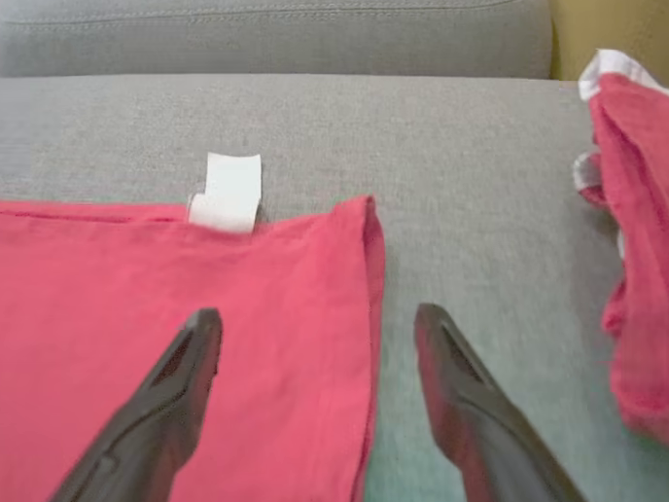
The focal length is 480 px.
The point at (x=521, y=33) sits deeper in the scene than the point at (x=388, y=242), by 10 inches.
Relative to the camera, the point at (x=333, y=237) sits at a depth of 7 inches.
As far as I can tell, the point at (x=230, y=428) is 6 inches from the camera.
Of the two, the point at (x=230, y=103) and the point at (x=227, y=30), the farther is the point at (x=227, y=30).
Measured from the camera, the point at (x=234, y=6) is 17 inches away.
